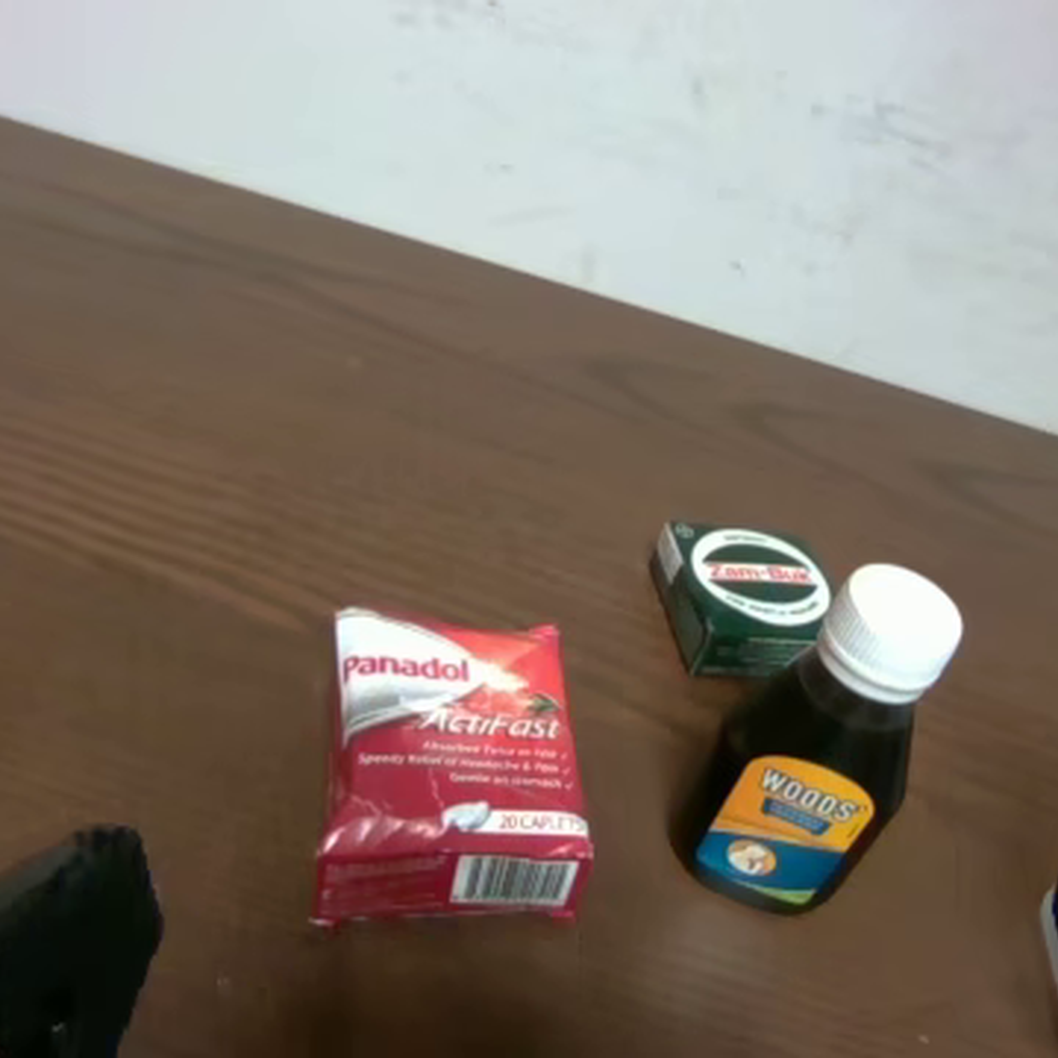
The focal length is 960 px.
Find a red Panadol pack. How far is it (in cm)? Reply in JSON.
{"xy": [454, 839], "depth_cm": 23.8}
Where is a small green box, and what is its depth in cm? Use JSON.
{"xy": [742, 586], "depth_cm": 35.9}
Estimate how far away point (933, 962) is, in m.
0.282
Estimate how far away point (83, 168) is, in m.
0.587
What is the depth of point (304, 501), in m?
0.382
